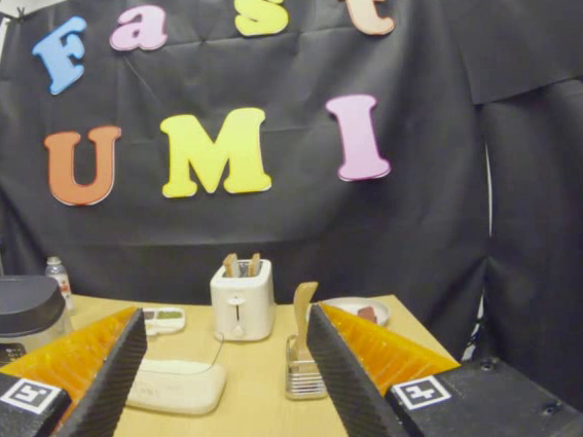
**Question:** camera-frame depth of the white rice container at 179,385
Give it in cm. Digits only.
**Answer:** 45.0

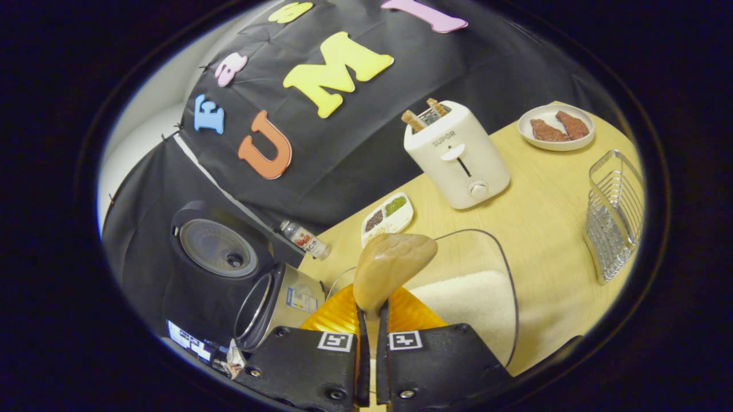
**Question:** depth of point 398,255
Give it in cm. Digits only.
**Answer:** 8.1

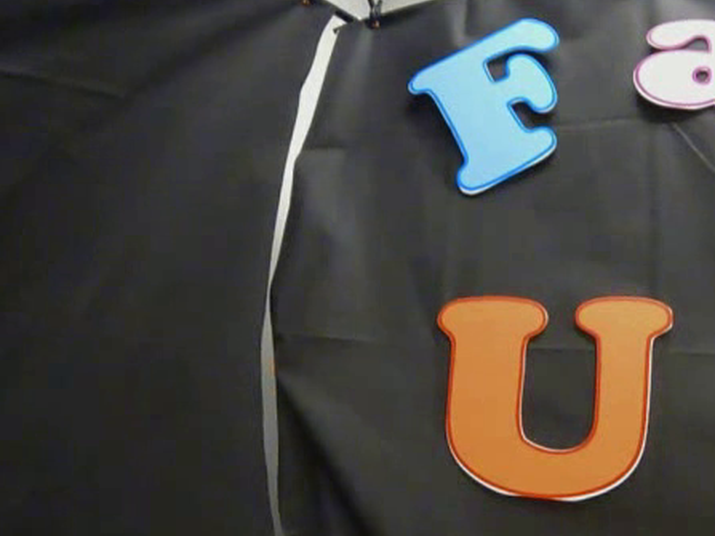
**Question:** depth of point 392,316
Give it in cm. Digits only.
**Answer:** 68.8

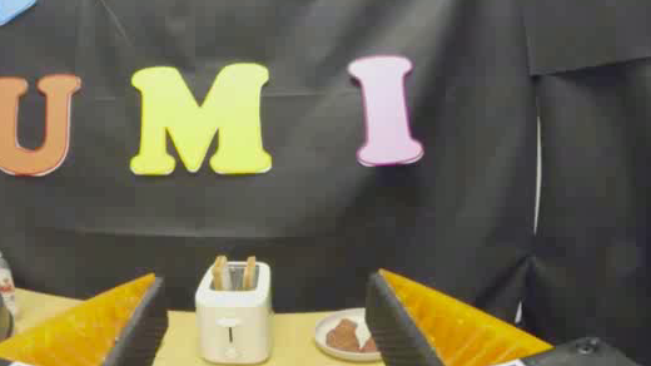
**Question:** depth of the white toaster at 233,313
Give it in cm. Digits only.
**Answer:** 64.1

